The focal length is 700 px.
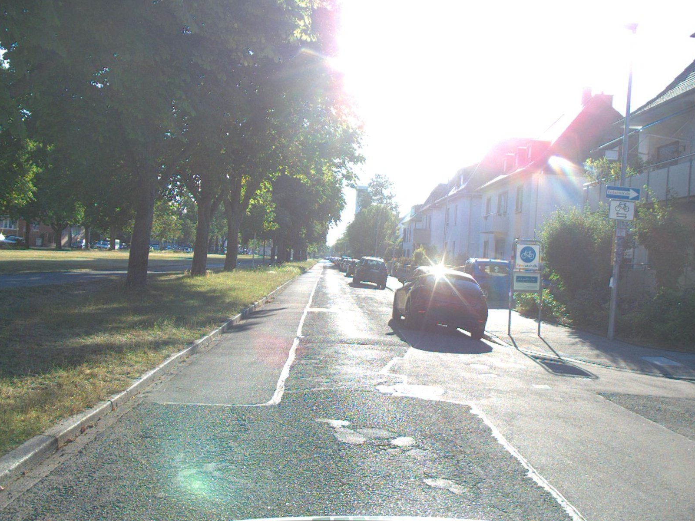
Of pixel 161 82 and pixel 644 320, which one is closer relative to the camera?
pixel 161 82

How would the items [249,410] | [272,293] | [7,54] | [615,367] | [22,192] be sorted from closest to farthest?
[249,410], [7,54], [615,367], [272,293], [22,192]

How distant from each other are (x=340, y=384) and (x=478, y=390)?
1.67 m

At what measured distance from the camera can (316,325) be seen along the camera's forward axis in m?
15.6

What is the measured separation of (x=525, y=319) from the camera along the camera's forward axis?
21501mm

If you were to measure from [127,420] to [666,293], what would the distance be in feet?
51.1

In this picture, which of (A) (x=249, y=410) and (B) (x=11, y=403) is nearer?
(B) (x=11, y=403)

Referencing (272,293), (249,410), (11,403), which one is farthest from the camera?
(272,293)

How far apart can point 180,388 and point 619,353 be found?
9.73 metres

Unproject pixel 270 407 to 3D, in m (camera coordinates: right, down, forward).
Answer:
(-0.80, 1.45, 7.25)

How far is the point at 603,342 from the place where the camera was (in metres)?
15.9

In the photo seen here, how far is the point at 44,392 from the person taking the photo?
6715 mm

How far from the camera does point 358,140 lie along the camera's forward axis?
120ft

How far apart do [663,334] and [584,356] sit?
2776 mm

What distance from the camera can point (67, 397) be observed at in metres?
6.72

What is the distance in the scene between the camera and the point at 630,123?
26.3 metres

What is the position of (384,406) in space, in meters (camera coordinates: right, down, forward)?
(0.39, 1.45, 7.36)

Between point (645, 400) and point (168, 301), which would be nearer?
point (645, 400)

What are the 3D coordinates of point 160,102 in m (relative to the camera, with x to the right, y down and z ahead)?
(-3.67, -2.95, 13.66)

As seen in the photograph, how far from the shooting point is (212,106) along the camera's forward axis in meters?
17.8

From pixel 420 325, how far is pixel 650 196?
857 cm

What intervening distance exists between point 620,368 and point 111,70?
32.9 feet

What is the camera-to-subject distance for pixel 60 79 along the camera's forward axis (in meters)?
13.0
